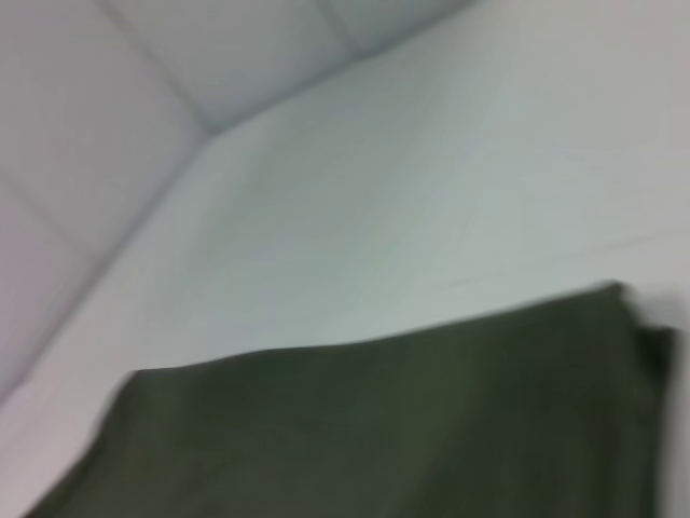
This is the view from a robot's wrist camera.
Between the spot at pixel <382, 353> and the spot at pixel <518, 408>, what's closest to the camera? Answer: spot at pixel <518, 408>
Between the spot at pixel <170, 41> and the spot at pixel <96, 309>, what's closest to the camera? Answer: spot at pixel <96, 309>
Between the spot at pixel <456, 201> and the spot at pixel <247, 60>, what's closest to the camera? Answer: spot at pixel <456, 201>
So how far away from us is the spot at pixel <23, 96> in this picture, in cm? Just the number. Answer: 100.1
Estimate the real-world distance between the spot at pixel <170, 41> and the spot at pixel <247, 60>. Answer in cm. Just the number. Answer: 14.3
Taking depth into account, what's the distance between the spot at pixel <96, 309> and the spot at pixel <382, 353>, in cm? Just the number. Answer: 61.3
